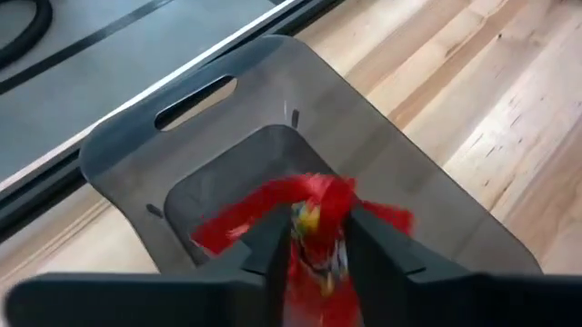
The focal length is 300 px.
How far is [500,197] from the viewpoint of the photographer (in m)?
0.225

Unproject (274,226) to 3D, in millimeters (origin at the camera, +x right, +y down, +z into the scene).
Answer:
(-5, 17, 81)

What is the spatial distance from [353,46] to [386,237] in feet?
0.831

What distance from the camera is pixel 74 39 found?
1.426 m

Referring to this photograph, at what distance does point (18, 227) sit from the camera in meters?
0.202

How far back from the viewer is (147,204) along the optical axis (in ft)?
0.623

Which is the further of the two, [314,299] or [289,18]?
[289,18]

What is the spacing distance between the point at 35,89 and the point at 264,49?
160.2 cm

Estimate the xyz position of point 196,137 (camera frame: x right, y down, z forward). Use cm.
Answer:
(-6.7, -2.0, 20.6)

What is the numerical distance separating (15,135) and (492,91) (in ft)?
5.269

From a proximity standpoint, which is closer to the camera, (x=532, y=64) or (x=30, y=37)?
(x=532, y=64)

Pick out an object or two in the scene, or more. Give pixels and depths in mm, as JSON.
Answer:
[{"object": "red candy packet", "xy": [314, 213], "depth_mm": 98}]

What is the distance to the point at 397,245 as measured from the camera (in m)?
0.072

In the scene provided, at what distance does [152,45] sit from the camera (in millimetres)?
1421

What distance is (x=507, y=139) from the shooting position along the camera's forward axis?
0.813 feet

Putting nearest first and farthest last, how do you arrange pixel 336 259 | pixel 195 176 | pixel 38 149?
pixel 336 259 < pixel 195 176 < pixel 38 149

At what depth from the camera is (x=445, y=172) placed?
0.764ft

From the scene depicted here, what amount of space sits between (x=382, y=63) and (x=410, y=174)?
0.116 metres
